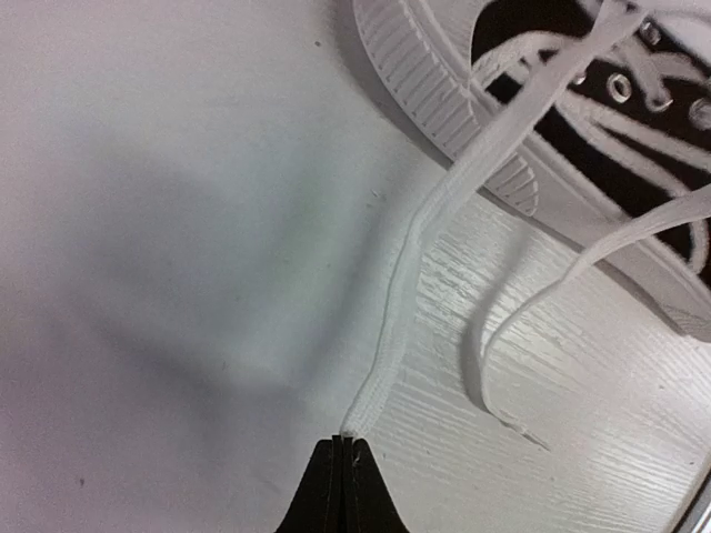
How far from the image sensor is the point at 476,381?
121mm

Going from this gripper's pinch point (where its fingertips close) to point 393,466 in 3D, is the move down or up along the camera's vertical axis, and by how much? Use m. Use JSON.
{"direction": "down", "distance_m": 0.021}

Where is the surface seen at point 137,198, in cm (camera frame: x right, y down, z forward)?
(-7.0, -2.1, 11.3)

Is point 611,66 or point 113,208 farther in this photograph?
point 113,208

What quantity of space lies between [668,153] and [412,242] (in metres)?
0.086

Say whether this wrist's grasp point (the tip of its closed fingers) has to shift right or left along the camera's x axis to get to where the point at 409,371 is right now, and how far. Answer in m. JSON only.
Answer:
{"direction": "right", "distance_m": 0.021}

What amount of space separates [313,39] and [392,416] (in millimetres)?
133

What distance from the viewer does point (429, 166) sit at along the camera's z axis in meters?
0.120

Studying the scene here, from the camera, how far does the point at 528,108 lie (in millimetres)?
85

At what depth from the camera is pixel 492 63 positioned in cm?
8.3

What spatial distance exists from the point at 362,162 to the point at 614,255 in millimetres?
97

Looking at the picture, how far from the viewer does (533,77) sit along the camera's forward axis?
0.269 ft

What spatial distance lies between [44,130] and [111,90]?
3.4 centimetres

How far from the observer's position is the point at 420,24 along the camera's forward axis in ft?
0.278

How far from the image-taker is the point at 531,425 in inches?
4.86

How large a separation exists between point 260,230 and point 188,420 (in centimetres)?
7.0

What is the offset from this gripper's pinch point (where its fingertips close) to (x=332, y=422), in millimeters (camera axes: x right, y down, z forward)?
(-5, 2, 24)

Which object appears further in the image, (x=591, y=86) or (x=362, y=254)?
(x=362, y=254)

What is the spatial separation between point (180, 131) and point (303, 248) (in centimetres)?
5.8

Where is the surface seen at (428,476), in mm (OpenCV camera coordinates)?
(30, 79, 120)

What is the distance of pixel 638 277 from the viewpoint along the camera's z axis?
11.7 centimetres

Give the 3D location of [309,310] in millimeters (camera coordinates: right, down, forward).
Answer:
(-11, 16, 117)

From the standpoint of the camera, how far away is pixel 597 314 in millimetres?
125

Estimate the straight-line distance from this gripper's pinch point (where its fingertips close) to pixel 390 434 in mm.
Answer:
31

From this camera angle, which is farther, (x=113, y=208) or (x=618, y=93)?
(x=113, y=208)
